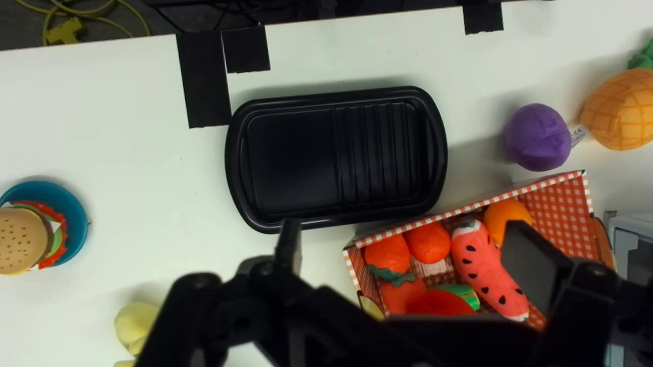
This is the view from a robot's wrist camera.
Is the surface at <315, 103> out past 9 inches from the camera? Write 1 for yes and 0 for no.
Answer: 1
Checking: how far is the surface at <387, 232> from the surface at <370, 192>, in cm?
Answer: 9.4 centimeters
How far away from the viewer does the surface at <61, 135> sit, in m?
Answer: 0.420 meters
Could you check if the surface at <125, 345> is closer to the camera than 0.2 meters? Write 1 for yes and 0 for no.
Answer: 0
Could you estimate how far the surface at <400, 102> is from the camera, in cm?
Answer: 45.8 centimeters
